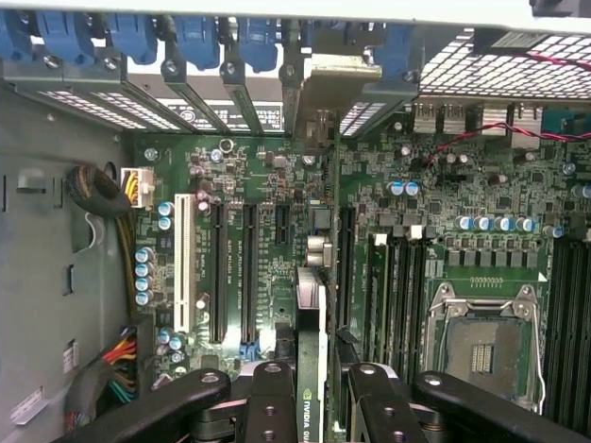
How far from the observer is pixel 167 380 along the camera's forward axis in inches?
9.60

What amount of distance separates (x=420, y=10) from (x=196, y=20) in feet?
0.21

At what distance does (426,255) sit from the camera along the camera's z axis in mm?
239

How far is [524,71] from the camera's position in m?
0.16

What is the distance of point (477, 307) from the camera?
9.63 inches

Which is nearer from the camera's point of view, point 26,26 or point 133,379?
point 26,26

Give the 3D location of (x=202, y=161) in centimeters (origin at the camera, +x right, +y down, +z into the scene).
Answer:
(-5.9, -3.8, 23.7)

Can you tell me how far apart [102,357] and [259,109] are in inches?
6.05

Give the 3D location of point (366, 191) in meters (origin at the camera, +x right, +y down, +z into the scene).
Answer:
(0.046, -0.020, 0.240)

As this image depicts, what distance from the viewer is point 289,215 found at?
0.23 metres

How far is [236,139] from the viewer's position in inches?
9.33

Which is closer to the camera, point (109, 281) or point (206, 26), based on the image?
point (206, 26)

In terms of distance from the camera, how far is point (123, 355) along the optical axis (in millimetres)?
210

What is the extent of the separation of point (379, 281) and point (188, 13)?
0.643 feet

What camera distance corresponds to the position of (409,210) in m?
0.24

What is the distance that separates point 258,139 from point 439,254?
0.14 meters

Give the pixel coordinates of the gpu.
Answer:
[311, 305]

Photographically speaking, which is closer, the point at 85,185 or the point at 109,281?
the point at 85,185
